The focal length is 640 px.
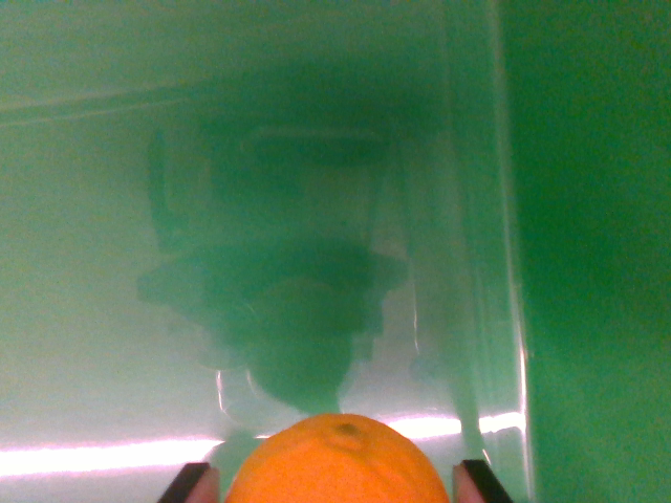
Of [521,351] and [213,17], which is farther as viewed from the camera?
[521,351]

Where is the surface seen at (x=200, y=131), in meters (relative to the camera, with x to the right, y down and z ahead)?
(-0.042, -0.039, 0.195)

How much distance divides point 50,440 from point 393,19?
0.170 metres

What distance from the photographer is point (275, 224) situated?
0.667 ft

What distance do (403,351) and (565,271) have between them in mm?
58

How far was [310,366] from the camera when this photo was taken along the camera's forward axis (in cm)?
21.4

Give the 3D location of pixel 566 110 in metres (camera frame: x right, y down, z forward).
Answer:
(0.063, -0.041, 0.180)

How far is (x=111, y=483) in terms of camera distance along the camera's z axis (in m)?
0.211

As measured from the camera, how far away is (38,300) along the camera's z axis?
0.198 m

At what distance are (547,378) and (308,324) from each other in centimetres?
8.2

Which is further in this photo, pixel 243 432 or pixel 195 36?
pixel 243 432

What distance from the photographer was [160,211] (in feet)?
0.649

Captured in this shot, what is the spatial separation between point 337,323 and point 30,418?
0.332 ft

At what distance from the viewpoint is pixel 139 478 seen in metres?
0.212

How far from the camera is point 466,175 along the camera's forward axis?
0.684 feet

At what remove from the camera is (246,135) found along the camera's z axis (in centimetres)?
19.7

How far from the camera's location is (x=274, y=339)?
0.210 meters

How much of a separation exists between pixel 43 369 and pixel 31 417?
16 millimetres

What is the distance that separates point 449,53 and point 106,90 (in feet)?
0.341

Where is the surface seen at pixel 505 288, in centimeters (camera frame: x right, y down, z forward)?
(5.6, 1.0, 21.7)
